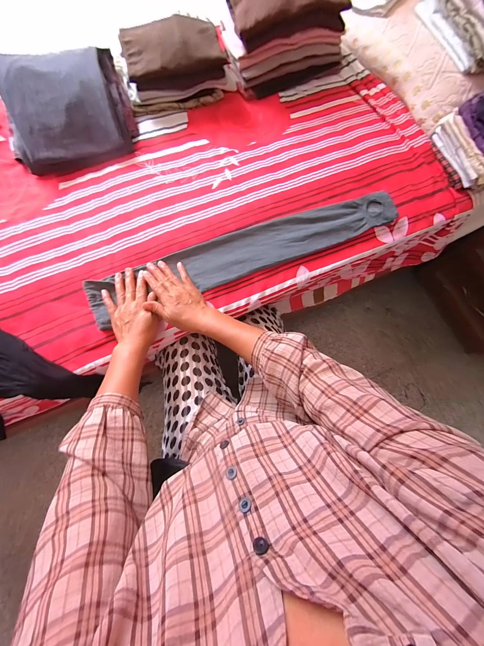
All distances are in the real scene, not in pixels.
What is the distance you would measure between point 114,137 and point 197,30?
0.323m

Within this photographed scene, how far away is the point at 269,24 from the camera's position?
0.548 m

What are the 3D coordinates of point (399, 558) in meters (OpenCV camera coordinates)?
(0.107, 0.160, 0.162)

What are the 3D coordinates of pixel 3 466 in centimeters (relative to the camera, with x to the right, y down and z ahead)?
(-84.3, 50.6, 84.2)

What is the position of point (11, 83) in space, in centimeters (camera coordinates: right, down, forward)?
(-48.9, -50.8, 50.7)

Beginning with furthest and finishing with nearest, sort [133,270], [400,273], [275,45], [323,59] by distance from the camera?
[400,273] → [323,59] → [275,45] → [133,270]

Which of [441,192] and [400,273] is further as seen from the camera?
[400,273]

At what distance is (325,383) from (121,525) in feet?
0.946

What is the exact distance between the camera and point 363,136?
614mm

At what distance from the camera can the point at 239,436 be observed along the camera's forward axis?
297mm

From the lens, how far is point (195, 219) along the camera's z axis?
0.553m

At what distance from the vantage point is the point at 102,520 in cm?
24.8

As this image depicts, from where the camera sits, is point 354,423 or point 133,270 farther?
point 133,270

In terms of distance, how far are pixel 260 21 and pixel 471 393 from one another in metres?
1.386

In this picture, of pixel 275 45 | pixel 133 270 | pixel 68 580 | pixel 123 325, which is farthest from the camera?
pixel 275 45

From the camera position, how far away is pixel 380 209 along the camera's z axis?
0.558 meters

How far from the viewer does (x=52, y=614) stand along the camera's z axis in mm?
183

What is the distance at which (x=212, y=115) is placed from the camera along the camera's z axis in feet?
2.059

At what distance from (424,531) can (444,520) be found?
19mm

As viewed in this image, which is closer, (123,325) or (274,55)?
(123,325)

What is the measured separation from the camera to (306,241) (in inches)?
21.59

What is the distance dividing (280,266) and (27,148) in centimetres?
61.8

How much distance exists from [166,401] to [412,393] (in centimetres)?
96.0
